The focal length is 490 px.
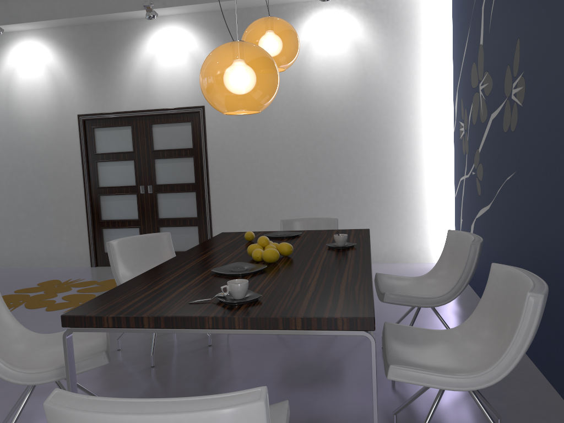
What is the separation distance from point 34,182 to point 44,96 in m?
1.17

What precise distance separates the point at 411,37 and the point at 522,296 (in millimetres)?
4492

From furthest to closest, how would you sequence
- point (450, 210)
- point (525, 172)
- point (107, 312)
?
1. point (450, 210)
2. point (525, 172)
3. point (107, 312)

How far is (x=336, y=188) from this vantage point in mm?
6015

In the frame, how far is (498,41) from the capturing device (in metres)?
3.55

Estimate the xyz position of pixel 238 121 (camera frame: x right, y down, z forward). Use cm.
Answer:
(-54, -112, 613)

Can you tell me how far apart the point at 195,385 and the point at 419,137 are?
4.06 meters

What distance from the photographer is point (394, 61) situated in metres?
5.75

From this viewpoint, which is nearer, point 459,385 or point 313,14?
point 459,385

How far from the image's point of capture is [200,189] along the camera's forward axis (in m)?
6.33

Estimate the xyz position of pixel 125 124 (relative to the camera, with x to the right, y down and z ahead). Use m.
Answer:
(-2.06, -1.15, 6.41)

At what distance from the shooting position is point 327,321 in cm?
161

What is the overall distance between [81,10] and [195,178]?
8.10ft

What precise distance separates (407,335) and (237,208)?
4235 mm

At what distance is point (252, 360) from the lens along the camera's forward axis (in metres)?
3.24

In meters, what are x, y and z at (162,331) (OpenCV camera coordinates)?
(-0.42, 0.42, 1.71)

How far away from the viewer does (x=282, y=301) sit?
181 cm

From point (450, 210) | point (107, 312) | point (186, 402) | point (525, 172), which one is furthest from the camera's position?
point (450, 210)

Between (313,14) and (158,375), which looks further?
(313,14)

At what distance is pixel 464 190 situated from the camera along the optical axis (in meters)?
4.93

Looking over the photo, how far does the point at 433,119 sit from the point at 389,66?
0.82 metres

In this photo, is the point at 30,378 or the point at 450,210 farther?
the point at 450,210

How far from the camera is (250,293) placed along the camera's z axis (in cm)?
189
